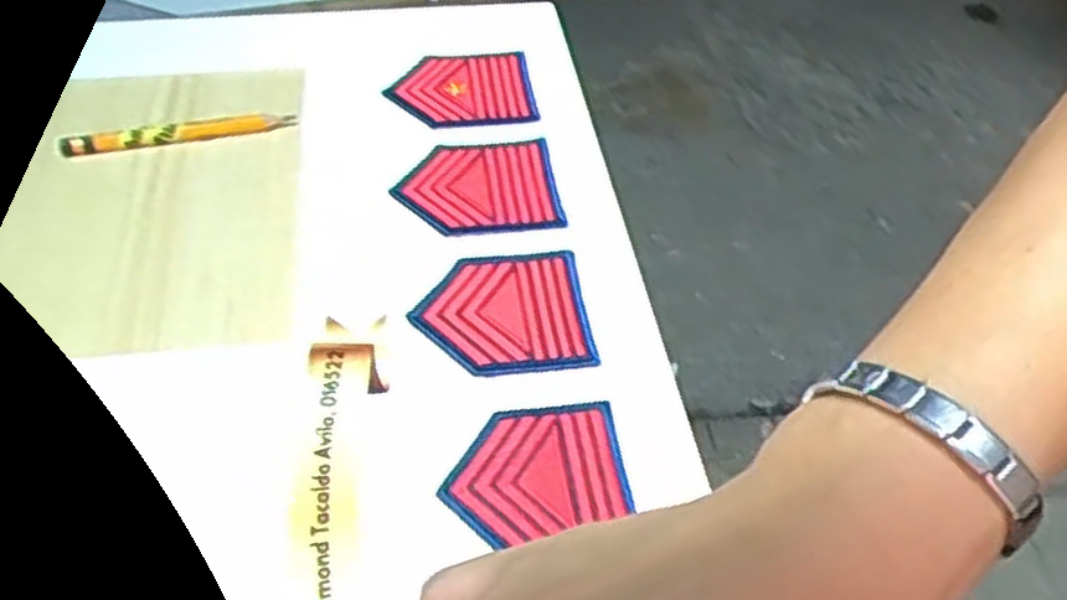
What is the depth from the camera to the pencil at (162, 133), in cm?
46.9
